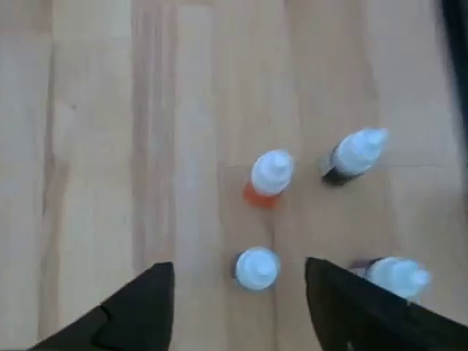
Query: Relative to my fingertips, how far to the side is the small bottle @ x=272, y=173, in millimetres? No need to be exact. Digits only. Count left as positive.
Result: -19
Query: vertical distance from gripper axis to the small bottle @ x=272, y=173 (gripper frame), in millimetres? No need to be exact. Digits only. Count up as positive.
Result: 15
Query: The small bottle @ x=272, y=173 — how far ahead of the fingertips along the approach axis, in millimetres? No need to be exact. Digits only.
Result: 56
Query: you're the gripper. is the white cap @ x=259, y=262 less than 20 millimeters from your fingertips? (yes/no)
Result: no
